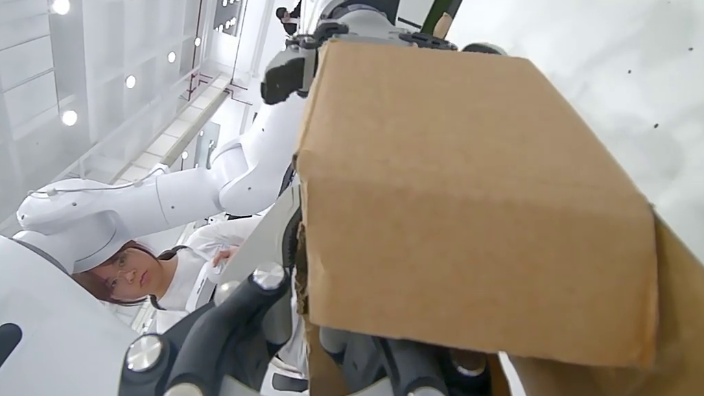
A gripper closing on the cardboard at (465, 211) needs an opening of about 7 cm.
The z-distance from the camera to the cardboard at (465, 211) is 6 cm.
